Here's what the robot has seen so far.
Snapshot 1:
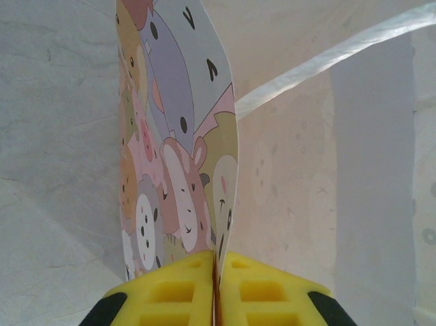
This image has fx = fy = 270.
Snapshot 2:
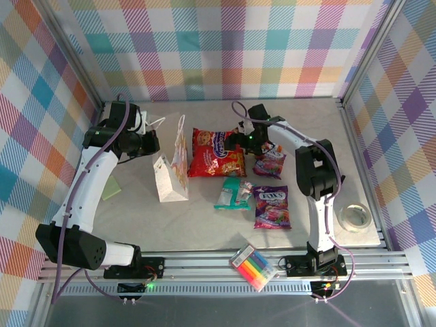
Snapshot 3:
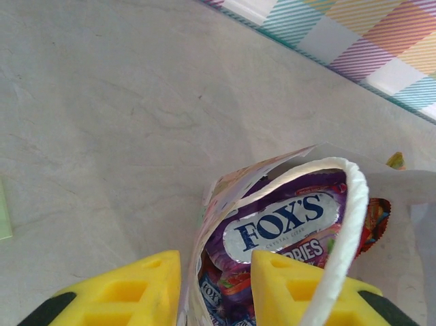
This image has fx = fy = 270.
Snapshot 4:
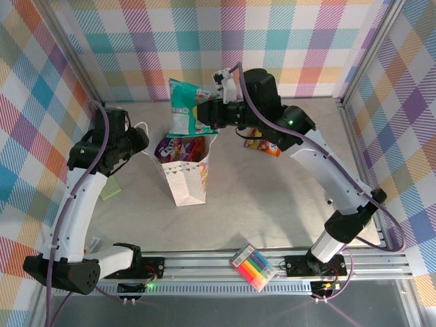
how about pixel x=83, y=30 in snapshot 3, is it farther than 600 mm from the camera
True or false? false
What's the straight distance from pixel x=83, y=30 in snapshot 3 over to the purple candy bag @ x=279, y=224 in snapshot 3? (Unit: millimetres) approximately 411 mm
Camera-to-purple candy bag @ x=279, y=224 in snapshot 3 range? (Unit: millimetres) approximately 202 mm
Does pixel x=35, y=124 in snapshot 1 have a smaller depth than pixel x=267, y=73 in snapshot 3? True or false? true
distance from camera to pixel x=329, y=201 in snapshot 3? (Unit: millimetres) approximately 192 mm
